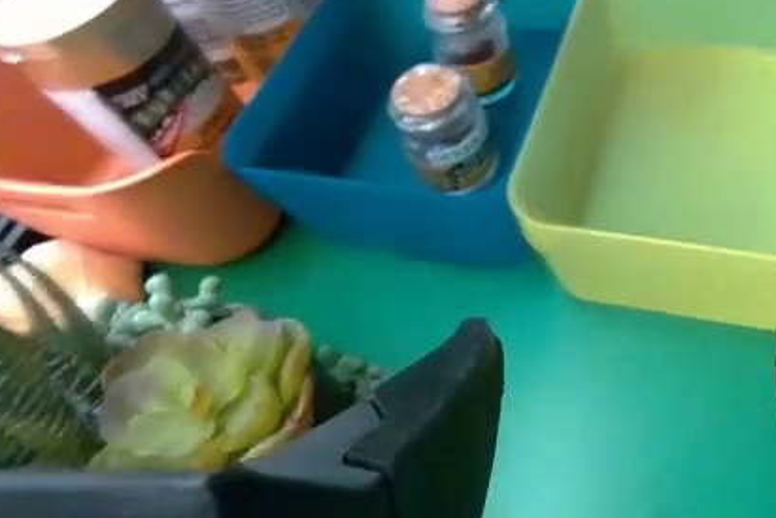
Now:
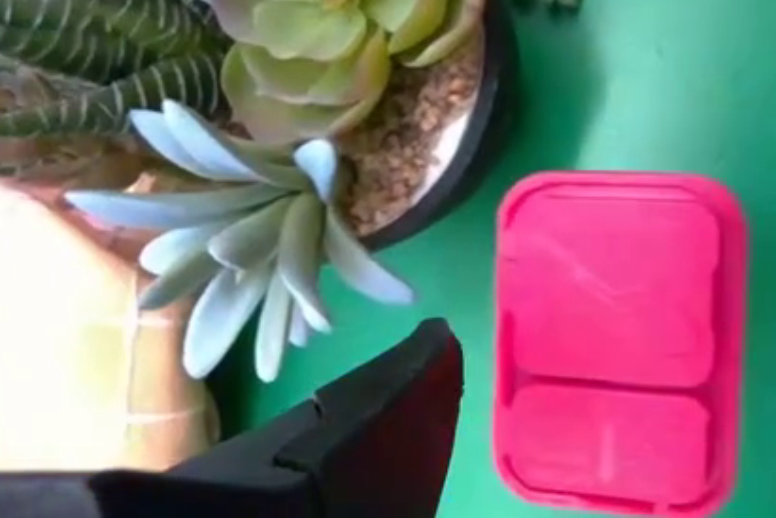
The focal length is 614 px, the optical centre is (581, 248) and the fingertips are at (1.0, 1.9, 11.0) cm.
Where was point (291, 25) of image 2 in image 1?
[155, 430]
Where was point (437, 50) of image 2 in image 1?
[263, 446]
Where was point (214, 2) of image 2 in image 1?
[102, 414]
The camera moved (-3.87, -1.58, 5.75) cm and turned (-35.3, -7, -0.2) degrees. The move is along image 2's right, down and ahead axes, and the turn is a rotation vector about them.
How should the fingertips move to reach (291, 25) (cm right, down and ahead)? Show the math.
In image 1: (155, 430)
Lens distortion: small, but the point shifts too little to triangulate reliably
Depth by eye: about 12.5 cm
Right of the camera = (x - centre x) * depth / focal length = (291 - 581) * 12.5 / 614 = -5.9 cm
Down from the camera = (y - centre y) * depth / focal length = (25 - 248) * 12.5 / 614 = -4.5 cm
From the fingertips = (right, down, depth) - fingertips = (-5.9, -4.5, 12.5) - (1.0, 1.9, 11.0) = (-6.9, -6.4, 1.5) cm
Would closing now pinch that exact spot? no
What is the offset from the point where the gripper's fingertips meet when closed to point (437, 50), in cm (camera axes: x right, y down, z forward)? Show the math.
In image 1: (263, 446)
Lens distortion: small
Without the rotation = (263, 446) rotated by (35.3, 7, 0.2) degrees = (355, 54)
Disparity in x = 355 - 437 = -82 px
Pixels from centre = 355 - 581 = -226 px
Depth = (focal length * move right - pixels from centre * move ahead) / disparity = (614 * (-3.87) - (-226) * 5.75) / (-82) = (-2376.18 - (-1299.5)) / (-82) = -1076.68 / (-82) = 13.1 cm
Right of the camera = (x - centre x) * depth / focal length = (437 - 581) * 13.1 / 614 = -3.1 cm
Down from the camera = (y - centre y) * depth / focal length = (50 - 248) * 13.1 / 614 = -4.2 cm
From the fingertips = (right, down, depth) - fingertips = (-3.1, -4.2, 13.1) - (1.0, 1.9, 11.0) = (-4.1, -6.1, 2.1) cm
Would closing now pinch that exact spot? no
